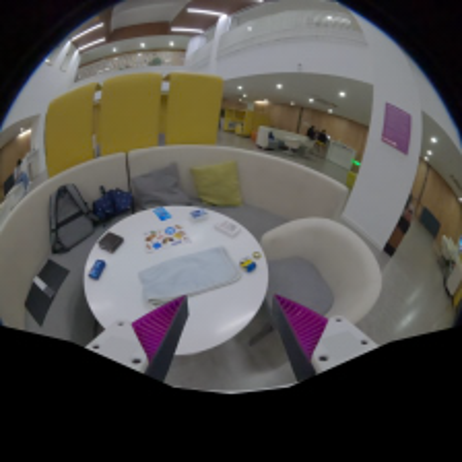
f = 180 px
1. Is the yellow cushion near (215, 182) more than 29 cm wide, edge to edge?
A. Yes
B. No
A
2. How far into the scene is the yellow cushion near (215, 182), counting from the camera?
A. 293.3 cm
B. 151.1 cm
B
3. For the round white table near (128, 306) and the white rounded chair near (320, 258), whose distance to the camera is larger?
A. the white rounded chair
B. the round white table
A
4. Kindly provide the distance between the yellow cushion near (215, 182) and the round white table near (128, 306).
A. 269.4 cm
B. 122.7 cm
B
